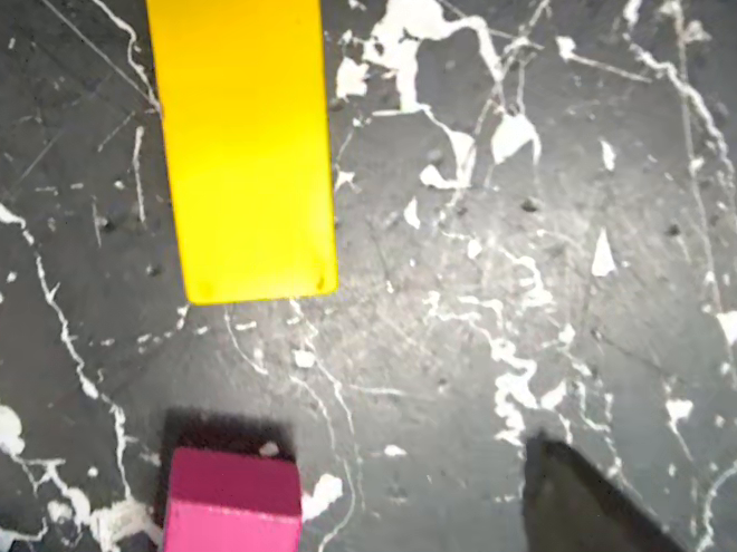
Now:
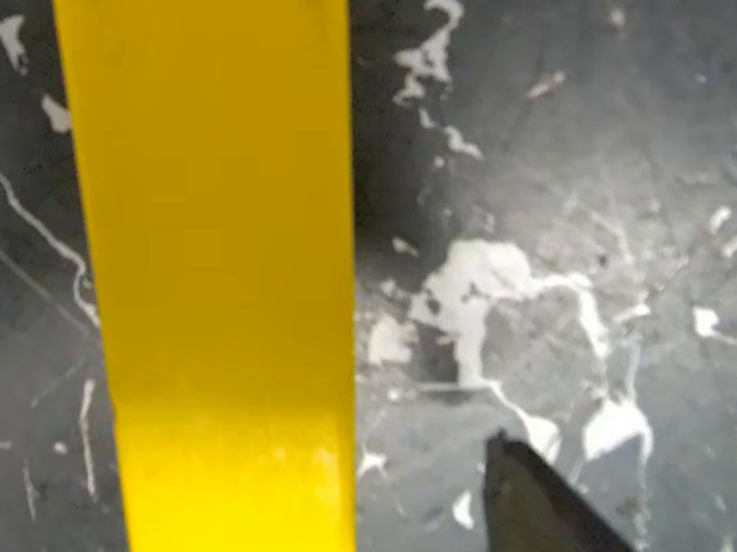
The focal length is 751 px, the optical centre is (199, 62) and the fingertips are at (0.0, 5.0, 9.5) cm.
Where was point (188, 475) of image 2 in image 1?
[215, 150]
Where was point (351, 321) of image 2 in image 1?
[322, 59]
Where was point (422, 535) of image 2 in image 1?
[383, 238]
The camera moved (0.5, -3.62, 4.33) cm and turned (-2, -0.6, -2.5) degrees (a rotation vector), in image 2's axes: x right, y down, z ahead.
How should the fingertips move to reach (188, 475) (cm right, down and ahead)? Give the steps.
Match in image 1: (215, 150)
Lens distortion: small
Without the rotation = (215, 150) rotated by (2, 0.6, 2.5) degrees = (220, 124)
Parallax in y = 124 - 475 = -351 px
Pixels from centre = 124 - 62 = 62 px
Depth = (focal length · move down - pixels from centre · move ahead) / parallax = (751 · (-3.62) - 62 · 4.33) / (-351) = (-2718.62 - 268.46) / (-351) = -2987.08 / (-351) = 8.5 cm
Right of the camera ≈ -0.1 cm
Down from the camera ≈ 4.4 cm
From the fingertips = (right, down, depth) - fingertips = (-0.1, 4.4, 8.5) - (0.0, 5.0, 9.5) = (-0.1, -0.6, -1.0) cm
Between the fingers? maybe
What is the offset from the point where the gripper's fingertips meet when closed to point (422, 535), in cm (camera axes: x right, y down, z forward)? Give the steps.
Match in image 1: (383, 238)
Lens distortion: small
Without the rotation = (383, 238) rotated by (2, 0.6, 2.5) degrees = (383, 219)
Parallax in y = 219 - 535 = -316 px
Pixels from centre = 219 - 62 = 157 px
Depth = (focal length · move down - pixels from centre · move ahead) / parallax = (751 · (-3.62) - 157 · 4.33) / (-316) = (-2718.62 - 679.81) / (-316) = -3398.43 / (-316) = 10.8 cm
Right of the camera ≈ 3.2 cm
Down from the camera ≈ 6.4 cm
From the fingertips = (right, down, depth) - fingertips = (3.2, 6.4, 10.8) - (0.0, 5.0, 9.5) = (3.2, 1.4, 1.3) cm
Between the fingers? no
